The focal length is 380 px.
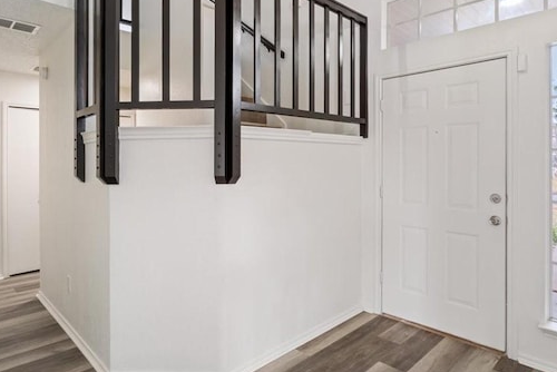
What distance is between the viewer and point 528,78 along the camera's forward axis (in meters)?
2.39

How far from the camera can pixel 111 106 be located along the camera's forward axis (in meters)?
1.99

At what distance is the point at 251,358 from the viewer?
2385 millimetres

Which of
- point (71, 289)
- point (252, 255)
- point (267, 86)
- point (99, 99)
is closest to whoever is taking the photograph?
point (99, 99)

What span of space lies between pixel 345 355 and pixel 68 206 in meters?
2.27

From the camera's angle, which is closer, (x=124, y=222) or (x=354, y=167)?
(x=124, y=222)

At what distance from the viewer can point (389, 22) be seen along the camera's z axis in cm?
302

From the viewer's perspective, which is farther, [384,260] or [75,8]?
[384,260]

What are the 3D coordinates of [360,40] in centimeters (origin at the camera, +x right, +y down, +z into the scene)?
(66, -119, 306)

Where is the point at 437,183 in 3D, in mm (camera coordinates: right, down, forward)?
(1163, -25, 2844)

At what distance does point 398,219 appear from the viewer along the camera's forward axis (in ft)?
10.0

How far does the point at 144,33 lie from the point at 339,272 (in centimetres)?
255

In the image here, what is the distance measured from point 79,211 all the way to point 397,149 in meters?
2.41

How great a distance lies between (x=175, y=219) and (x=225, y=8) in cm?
121

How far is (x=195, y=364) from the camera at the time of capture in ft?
7.32

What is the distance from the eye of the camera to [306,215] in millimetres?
2716

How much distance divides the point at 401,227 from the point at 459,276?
518 mm

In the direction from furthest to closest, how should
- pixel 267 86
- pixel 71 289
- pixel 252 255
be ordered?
pixel 267 86 > pixel 71 289 > pixel 252 255

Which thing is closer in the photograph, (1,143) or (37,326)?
(37,326)

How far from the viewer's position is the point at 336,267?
300 centimetres

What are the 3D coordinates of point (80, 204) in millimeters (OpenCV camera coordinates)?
(-1375, 126, 2582)

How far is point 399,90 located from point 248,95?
126 cm

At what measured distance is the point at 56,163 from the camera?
10.1 ft
